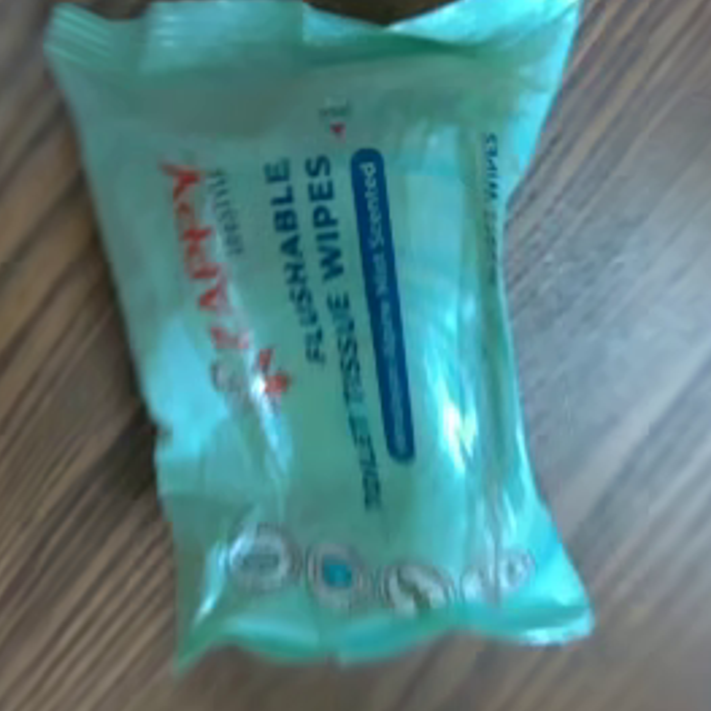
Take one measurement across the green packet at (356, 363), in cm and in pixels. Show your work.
Actual span ~ 11.5 cm
Opposite edges: (312, 10), (394, 654)
Span in pixels = sqrt((394 - 312)**2 + (654 - 10)**2) = 649 px
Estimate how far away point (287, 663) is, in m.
0.22
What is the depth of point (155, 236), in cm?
14.0
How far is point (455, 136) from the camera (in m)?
0.12
